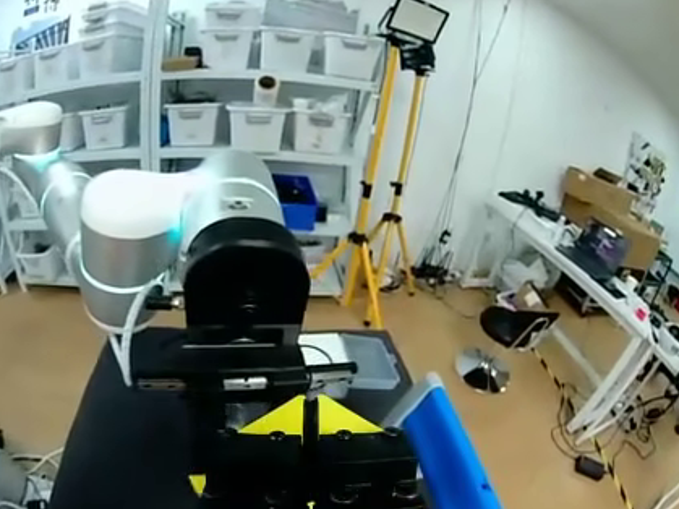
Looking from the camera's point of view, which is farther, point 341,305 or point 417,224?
point 417,224

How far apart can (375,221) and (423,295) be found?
0.668 meters

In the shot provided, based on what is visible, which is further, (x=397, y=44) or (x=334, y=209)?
(x=334, y=209)

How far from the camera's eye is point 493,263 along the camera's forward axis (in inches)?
114.19

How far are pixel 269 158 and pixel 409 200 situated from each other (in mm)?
1224

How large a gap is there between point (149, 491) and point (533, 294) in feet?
7.212

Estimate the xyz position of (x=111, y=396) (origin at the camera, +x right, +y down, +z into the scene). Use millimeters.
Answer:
(-442, 272, 514)

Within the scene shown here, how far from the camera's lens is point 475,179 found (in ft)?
8.390

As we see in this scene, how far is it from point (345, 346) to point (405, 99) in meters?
1.936

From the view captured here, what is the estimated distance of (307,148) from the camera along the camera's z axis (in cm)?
171.2

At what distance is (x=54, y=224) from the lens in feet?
1.089

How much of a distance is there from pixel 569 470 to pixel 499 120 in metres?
2.437

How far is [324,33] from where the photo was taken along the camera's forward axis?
1476mm

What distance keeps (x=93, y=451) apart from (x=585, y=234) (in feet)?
7.929

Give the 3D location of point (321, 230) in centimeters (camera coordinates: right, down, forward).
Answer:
(-10.1, -13.4, 194.4)

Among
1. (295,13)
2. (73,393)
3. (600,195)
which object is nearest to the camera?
(73,393)

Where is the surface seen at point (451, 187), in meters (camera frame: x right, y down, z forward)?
(0.873, -0.528, 2.538)

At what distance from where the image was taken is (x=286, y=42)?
1.453m

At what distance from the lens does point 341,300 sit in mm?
2206

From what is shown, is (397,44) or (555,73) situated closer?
(397,44)

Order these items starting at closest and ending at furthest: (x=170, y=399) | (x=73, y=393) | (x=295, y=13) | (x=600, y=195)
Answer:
(x=170, y=399)
(x=73, y=393)
(x=295, y=13)
(x=600, y=195)

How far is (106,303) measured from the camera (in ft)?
0.940

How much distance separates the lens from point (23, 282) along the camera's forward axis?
5.414 feet
